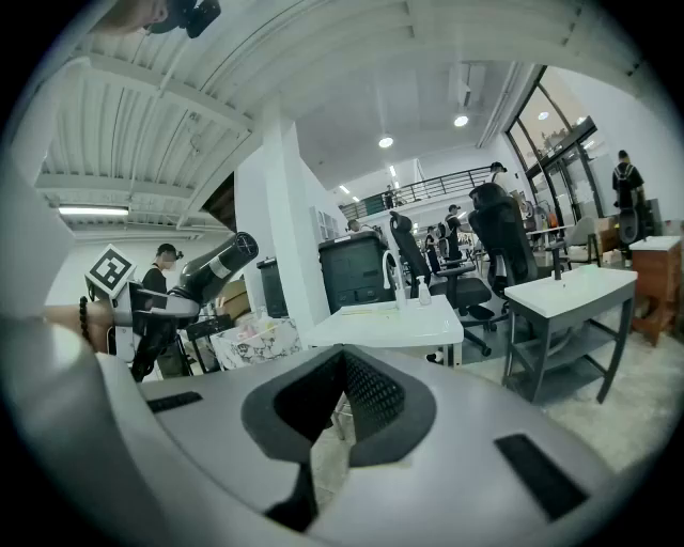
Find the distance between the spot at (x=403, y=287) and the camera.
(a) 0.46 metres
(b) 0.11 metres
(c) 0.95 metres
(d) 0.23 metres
c
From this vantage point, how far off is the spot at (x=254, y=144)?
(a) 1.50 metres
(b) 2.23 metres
a
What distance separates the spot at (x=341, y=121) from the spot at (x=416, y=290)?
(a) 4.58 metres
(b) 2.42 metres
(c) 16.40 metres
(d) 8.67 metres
a
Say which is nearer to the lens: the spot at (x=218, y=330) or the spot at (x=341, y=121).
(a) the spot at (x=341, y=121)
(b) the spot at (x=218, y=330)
b
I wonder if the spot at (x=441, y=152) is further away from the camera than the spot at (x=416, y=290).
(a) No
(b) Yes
b
